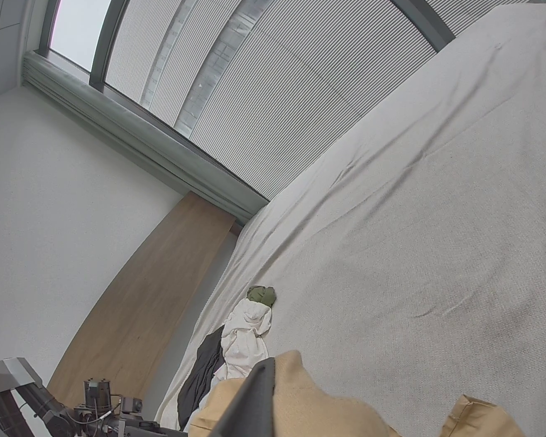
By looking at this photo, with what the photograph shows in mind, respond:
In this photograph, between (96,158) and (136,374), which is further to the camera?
(96,158)

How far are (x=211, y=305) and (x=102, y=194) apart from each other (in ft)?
3.219

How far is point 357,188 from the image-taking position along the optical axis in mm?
532

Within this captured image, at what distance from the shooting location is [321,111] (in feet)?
3.677

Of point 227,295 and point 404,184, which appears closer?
point 404,184

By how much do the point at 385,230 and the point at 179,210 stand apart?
1.272 metres

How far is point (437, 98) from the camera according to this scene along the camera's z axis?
1.506 feet

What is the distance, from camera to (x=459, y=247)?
0.214 metres

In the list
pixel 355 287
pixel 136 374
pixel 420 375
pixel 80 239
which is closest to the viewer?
pixel 420 375

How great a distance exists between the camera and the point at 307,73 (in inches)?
40.34

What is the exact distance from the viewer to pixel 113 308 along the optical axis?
2.619 feet

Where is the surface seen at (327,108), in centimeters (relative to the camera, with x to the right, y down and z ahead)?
(29.0, -60.2, 110.1)

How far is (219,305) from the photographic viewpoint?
0.871m

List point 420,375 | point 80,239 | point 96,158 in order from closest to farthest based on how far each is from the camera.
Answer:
point 420,375, point 80,239, point 96,158

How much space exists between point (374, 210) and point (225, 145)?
118.4cm

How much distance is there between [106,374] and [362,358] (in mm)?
1012

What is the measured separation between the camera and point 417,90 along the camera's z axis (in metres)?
0.596

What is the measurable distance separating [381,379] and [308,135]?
1.226 m

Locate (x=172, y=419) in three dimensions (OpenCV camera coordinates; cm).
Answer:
(-35.3, 66.8, 49.7)

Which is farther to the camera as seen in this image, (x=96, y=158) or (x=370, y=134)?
(x=96, y=158)

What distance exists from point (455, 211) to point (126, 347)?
3.852 ft

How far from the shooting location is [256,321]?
0.484m

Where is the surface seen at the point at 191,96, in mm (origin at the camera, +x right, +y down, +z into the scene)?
(-507, -775, 1235)
